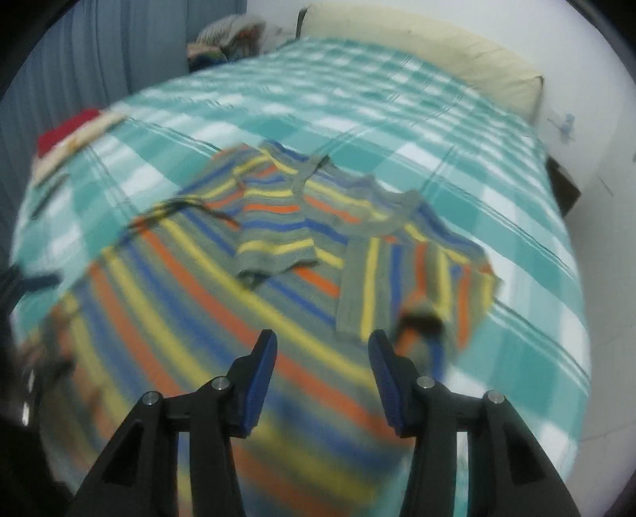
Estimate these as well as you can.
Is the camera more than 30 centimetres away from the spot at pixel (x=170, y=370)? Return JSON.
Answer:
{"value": false}
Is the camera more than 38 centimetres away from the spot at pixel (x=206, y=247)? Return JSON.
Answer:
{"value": false}
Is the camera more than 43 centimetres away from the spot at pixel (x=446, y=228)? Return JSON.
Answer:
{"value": false}
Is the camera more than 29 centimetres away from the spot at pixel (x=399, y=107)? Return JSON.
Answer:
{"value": true}
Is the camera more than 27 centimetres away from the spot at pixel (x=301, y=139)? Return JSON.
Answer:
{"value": true}
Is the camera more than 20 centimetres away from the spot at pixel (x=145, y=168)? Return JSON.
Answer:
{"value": true}
